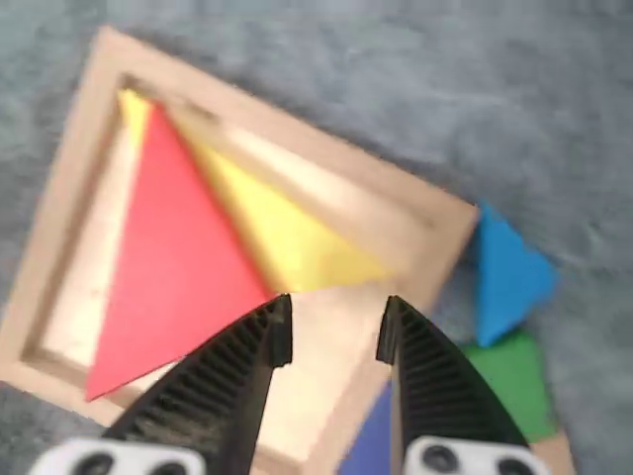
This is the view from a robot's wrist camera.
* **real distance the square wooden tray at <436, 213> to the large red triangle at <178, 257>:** 3.2 in.
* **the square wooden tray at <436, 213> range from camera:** 5.4 in.
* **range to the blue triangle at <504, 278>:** 5.5 in.
